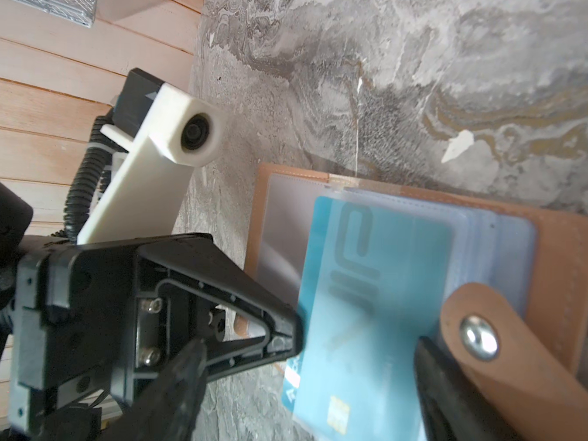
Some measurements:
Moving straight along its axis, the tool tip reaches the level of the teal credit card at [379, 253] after 0.02 meters.
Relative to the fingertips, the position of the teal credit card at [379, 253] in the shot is higher.
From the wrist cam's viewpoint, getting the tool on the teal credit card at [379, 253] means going up.
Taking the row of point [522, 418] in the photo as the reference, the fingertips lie above it.
